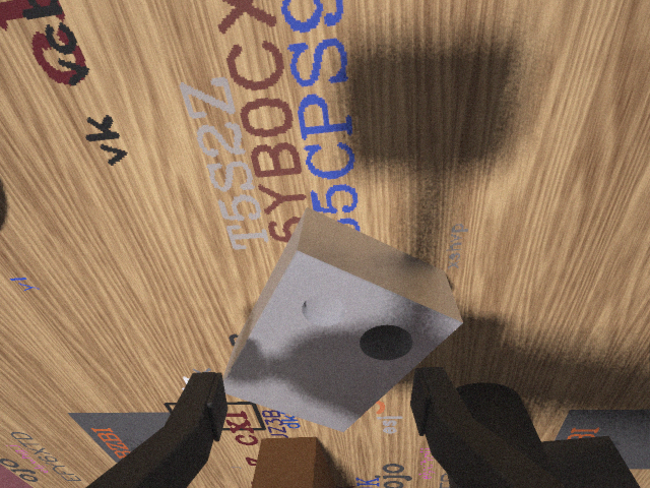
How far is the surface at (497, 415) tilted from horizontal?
~89°
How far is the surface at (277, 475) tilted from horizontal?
~90°
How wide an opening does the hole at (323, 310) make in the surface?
~17 millimetres
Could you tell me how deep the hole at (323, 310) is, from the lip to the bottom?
~5 millimetres
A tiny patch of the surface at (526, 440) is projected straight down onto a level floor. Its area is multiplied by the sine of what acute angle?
~1°
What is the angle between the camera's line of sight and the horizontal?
~56°
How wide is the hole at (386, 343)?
~22 millimetres
